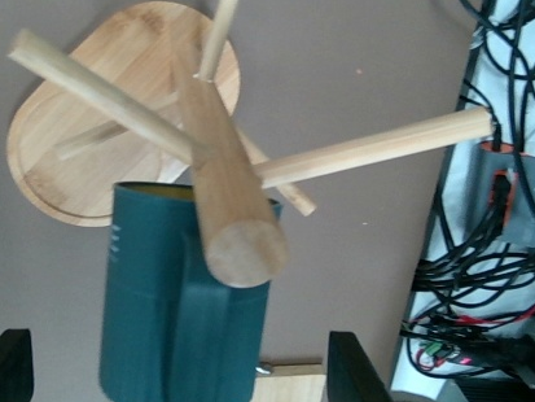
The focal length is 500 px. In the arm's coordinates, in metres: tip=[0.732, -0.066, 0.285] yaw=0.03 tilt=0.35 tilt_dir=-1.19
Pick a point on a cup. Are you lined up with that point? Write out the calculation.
Cup: pixel (183, 332)
Going straight down, the gripper lands at: (176, 324)
Error right in the picture ≈ 0.003 m
Error up in the picture ≈ -0.003 m
Picture right, in the arm's axes = (cos(yaw), sin(yaw)) = (cos(0.03), sin(0.03)) = (1.000, 0.030)
Picture up, in the arm's axes = (-sin(yaw), cos(yaw)) = (-0.030, 1.000)
Move = error right × picture right + error up × picture up = 0.003 × (1.000, 0.030) + (-0.003) × (-0.030, 1.000) = (0.003, -0.003) m
Goal = tip + move = (0.732, -0.066) + (0.003, -0.003) = (0.735, -0.069) m
Distance to move = √(0.003² + (-0.003)²) = 0.004 m
Lined up (within 0.02 m)? 0.004 < 0.02, so yes
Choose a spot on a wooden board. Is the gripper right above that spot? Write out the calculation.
Wooden board: pixel (127, 48)
Going straight down, the gripper lands at: (176, 324)
Error right in the picture ≈ -0.019 m
Error up in the picture ≈ 0.053 m
Picture right, in the arm's axes = (cos(yaw), sin(yaw)) = (cos(0.03), sin(0.03)) = (1.000, 0.030)
Picture up, in the arm's axes = (-sin(yaw), cos(yaw)) = (-0.030, 1.000)
Move = error right × picture right + error up × picture up = -0.019 × (1.000, 0.030) + 0.053 × (-0.030, 1.000) = (-0.021, 0.052) m
Goal = tip + move = (0.732, -0.066) + (-0.021, 0.052) = (0.711, -0.014) m
Distance to move = √((-0.021)² + 0.052²) = 0.056 m
Lined up (within 0.02 m)? 0.056 ≥ 0.02, so no
